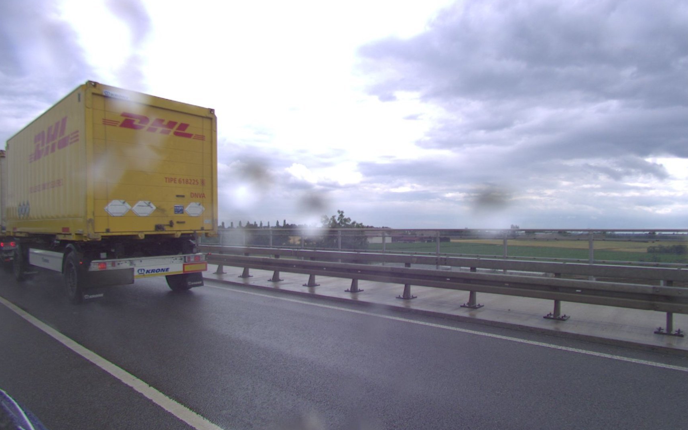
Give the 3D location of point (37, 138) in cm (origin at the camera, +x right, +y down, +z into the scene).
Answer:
(-709, -171, 930)

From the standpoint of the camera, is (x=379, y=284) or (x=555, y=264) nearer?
(x=555, y=264)

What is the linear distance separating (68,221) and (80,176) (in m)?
1.09

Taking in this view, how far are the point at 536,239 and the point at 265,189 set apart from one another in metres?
6.21

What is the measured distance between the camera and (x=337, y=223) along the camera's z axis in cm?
5160

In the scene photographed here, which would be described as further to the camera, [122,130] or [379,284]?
[379,284]

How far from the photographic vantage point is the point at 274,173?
7.46 meters

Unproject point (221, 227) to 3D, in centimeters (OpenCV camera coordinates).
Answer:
(-206, 21, 673)

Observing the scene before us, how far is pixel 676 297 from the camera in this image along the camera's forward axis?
4.87 meters

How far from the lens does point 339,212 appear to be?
52257 mm

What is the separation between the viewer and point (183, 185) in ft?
20.3

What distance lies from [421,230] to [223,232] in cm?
611

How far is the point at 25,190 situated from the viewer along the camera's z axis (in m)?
11.7

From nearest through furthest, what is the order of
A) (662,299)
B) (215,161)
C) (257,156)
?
(662,299)
(215,161)
(257,156)

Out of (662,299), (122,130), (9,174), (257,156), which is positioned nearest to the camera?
(662,299)

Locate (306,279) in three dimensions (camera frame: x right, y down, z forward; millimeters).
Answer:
(-982, 1670, 10553)

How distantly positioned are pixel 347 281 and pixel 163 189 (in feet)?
17.6

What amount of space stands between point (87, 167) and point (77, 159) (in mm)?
471

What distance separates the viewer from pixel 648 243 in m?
7.83

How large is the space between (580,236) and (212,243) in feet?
24.8

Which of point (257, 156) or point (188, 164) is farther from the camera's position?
point (257, 156)

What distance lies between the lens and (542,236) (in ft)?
30.0

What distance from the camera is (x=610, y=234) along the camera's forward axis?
8240 millimetres
